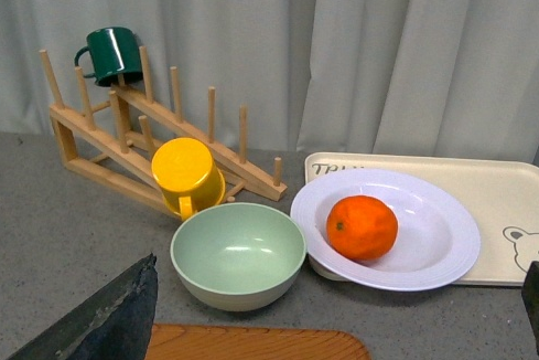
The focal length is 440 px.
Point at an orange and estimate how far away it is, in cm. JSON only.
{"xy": [360, 223], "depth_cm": 48.2}
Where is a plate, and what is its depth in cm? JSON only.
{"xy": [434, 251], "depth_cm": 54.3}
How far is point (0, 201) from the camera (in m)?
0.585
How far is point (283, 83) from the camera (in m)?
0.672
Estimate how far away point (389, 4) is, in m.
0.616
